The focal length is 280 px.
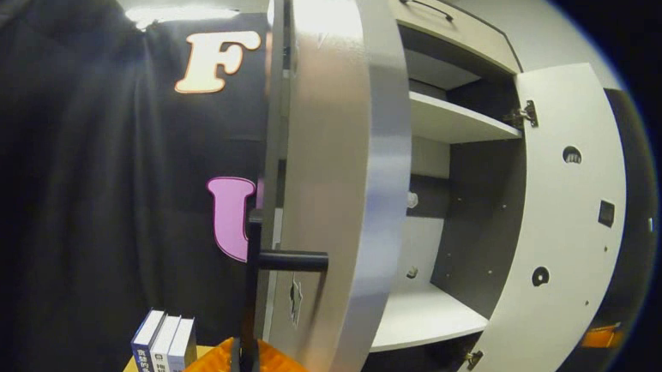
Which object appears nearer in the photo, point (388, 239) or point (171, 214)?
point (388, 239)

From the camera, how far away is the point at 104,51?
0.931 ft

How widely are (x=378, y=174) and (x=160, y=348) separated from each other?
213 mm

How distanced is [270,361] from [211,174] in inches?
12.61

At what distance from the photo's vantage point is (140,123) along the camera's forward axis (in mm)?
329

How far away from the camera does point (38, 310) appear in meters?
0.208

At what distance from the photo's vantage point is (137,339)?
0.459 feet

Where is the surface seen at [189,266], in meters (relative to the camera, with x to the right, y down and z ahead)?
(-0.203, 0.132, 0.342)

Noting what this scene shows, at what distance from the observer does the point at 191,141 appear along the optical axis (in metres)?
0.352

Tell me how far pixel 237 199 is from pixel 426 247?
26.5 centimetres

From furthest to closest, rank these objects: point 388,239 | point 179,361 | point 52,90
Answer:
point 52,90
point 179,361
point 388,239

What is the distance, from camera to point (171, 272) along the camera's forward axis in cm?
33.3

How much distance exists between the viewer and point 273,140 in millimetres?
132

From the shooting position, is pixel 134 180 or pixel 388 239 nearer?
pixel 388 239

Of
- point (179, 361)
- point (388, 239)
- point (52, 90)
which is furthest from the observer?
point (52, 90)

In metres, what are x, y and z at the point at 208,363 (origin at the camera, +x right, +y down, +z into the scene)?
(-0.046, 0.085, 0.084)

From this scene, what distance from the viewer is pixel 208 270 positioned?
35.0cm

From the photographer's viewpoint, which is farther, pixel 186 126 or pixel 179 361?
pixel 186 126

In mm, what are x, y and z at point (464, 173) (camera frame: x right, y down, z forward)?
(164, -22, 307)

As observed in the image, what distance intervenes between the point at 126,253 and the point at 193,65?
0.348m

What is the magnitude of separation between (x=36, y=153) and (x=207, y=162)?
0.942 feet

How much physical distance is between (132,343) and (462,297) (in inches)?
13.12

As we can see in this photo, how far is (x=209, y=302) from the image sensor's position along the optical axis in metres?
0.346
